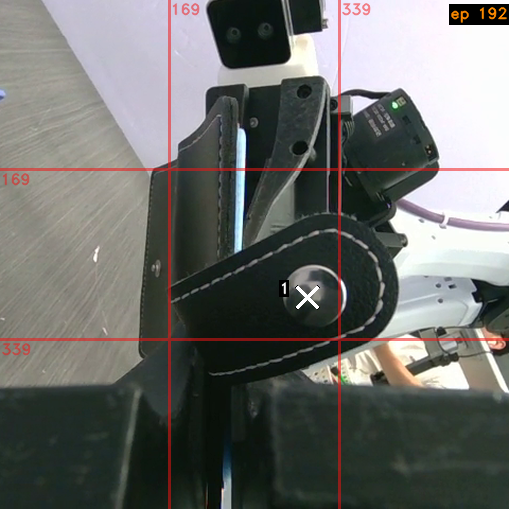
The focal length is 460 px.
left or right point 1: right
